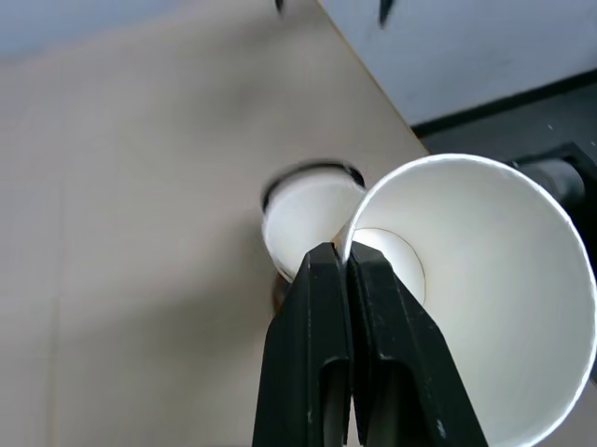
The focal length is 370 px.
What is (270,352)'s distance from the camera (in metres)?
0.064

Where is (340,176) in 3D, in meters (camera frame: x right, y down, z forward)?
(0.026, -0.033, 0.238)

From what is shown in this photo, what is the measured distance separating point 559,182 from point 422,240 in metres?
0.395

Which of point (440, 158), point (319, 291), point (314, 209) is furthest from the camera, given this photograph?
point (314, 209)

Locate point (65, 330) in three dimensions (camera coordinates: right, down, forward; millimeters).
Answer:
(-222, 97, 344)

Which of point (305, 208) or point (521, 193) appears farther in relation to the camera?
point (305, 208)

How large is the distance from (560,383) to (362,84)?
1.383 feet

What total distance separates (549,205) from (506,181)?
12mm

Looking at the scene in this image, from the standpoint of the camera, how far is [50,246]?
0.394m

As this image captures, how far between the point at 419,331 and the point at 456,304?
0.275 feet

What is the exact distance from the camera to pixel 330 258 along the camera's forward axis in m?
0.079

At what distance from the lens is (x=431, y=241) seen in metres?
0.145

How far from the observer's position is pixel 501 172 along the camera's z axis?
0.091 m

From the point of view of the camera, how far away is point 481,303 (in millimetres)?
126

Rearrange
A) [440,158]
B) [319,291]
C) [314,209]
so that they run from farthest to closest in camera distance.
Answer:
[314,209] > [440,158] > [319,291]

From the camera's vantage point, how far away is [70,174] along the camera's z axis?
1.460ft

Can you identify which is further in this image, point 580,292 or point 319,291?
point 580,292

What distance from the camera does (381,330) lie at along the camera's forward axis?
6.2 centimetres

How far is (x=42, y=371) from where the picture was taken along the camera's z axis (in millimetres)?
327

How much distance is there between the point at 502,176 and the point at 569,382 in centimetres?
5.1

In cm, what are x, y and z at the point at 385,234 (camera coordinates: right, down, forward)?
(3.6, 0.3, 15.6)
